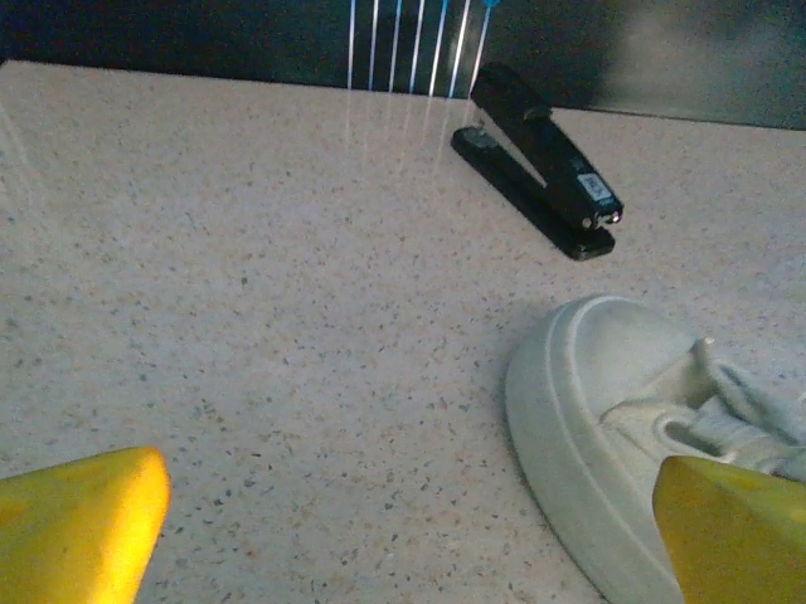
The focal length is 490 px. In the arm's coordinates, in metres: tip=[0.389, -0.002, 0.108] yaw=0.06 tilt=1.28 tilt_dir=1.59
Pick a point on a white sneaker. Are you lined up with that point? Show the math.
White sneaker: at (617, 390)
Going straight down, the gripper lands: below the image
Gap right in the image ~ 0.082 m
Gap up in the image ~ 0.063 m
Image right, in the arm's axes = (cos(yaw), sin(yaw)) = (cos(0.06), sin(0.06)) = (0.998, 0.060)
Image up, in the arm's axes = (-sin(yaw), cos(yaw)) = (-0.060, 0.998)
Move = gap right * image right + gap up * image up = 0.082 * (0.998, 0.060) + 0.063 * (-0.060, 0.998) = (0.078, 0.068) m
Target = tip + move = (0.389, -0.002) + (0.078, 0.068) = (0.467, 0.066) m
Distance to move = sqrt(0.078**2 + 0.068**2) = 0.103 m
Lined up (within 0.02 m)? 0.103 >= 0.02, so no
